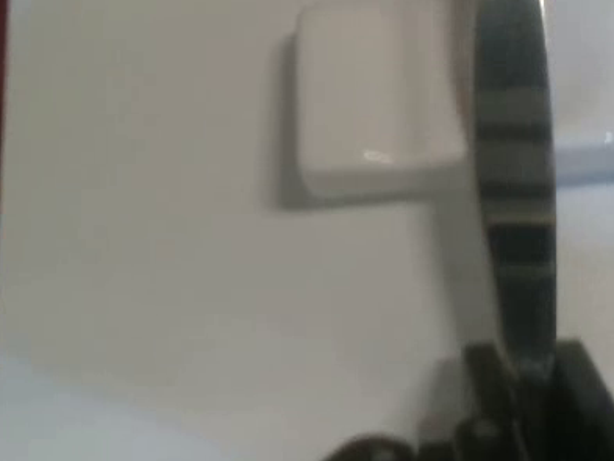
Pick the nearer of the spot at <391, 452> and the knife at <511, 130>. The spot at <391, 452>
distance from camera to the spot at <452, 216> in cm? 21.4 cm
Can you tell how far the spot at <322, 103> is from the camera in cm? 20.5 cm
If I'm looking through this camera, how far away is the spot at <283, 28> in cm? 22.9 cm
Tell me the distance from the camera to the spot at <114, 233>. [cm] 22.6 cm
How far away does the spot at <425, 230> sit from the point where this was shot in cm? 21.4 cm
What depth does the camera see the spot at <194, 39> at in cm? 23.2 cm
